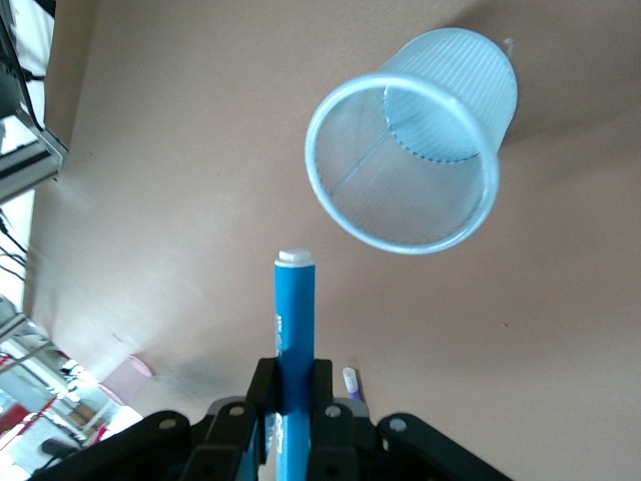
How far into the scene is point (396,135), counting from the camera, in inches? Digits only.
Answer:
10.2
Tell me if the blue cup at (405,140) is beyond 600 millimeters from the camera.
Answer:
no
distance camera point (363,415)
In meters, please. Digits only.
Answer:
0.125
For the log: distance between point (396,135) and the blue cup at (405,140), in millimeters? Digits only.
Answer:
7
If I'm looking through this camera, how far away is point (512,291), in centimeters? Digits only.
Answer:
29.9
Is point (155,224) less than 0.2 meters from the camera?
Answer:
no
